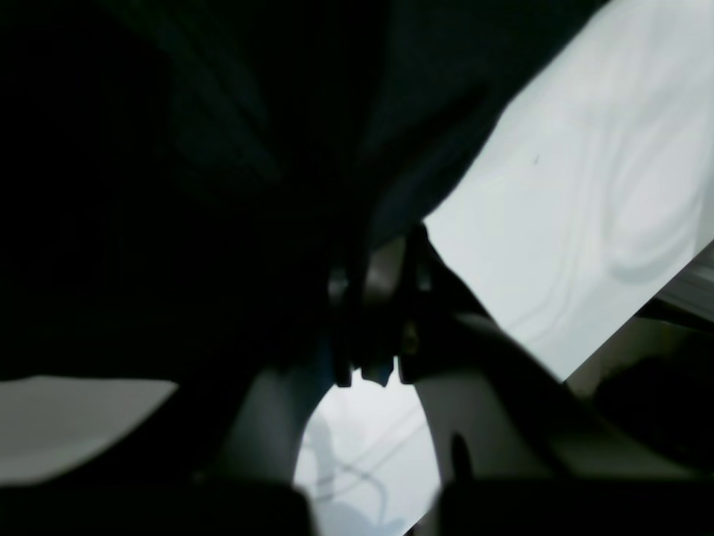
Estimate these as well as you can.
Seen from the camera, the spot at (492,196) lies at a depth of 200 mm.
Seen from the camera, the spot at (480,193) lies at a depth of 195 mm.
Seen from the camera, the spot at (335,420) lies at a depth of 225 mm.
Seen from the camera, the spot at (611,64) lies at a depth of 193 mm.
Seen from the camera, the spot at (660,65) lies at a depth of 206 mm.
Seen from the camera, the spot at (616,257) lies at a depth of 263 mm.
